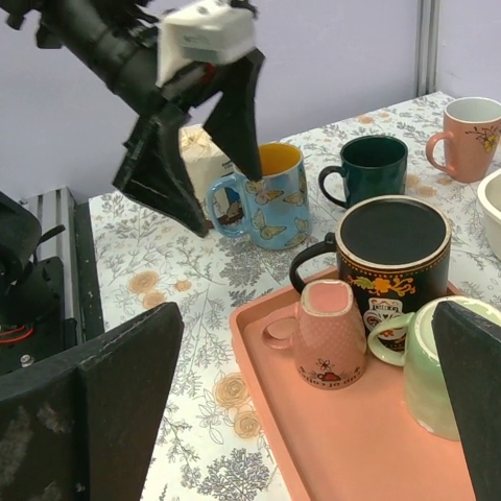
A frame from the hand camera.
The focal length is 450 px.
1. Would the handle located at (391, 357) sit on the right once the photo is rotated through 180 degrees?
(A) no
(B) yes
(A)
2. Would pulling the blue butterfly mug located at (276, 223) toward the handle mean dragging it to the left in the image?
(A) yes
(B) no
(B)
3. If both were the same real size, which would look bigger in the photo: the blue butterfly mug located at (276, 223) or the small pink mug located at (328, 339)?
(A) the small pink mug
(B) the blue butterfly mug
(A)
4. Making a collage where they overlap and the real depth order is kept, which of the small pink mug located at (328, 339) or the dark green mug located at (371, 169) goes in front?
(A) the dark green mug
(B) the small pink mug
(B)
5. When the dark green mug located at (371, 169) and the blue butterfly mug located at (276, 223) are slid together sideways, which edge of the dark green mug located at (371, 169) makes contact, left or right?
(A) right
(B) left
(B)
